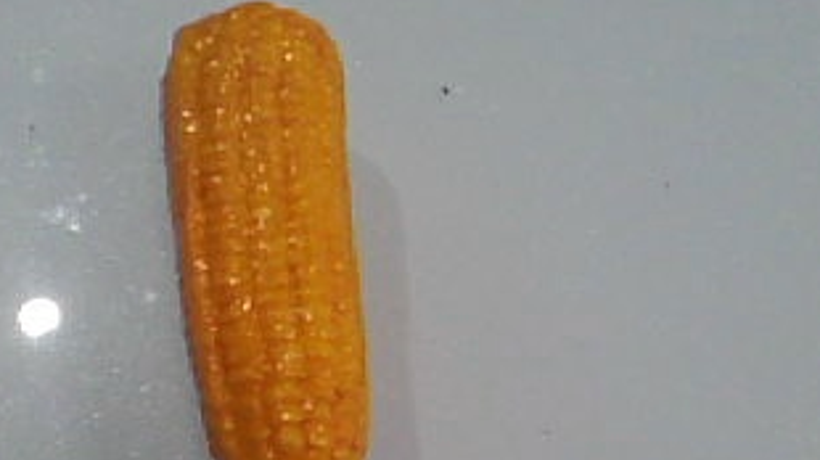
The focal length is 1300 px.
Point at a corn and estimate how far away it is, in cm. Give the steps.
Position in the image: (252, 88)
Edge pixels: (183, 280), (354, 265)
Span in the image = √((354 - 183)² + (280 - 265)²) = 172 px
Physical span ≈ 3.8 cm
Depth = focal length × physical span / span in the image = 1300 × 3.8 / 172 = 28.7 cm
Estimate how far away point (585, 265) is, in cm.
32.4
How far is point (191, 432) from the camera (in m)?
0.311
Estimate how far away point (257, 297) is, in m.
0.280
